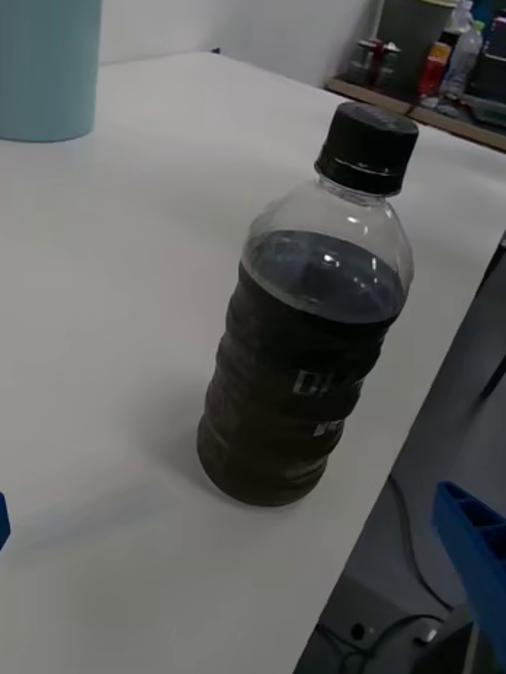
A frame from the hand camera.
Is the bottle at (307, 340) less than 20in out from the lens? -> Yes
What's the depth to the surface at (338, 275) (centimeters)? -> 20.6
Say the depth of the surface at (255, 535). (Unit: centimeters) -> 26.7
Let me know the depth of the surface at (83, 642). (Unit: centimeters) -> 21.3
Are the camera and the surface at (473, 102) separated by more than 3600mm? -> No
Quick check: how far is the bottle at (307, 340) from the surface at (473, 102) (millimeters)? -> 1758
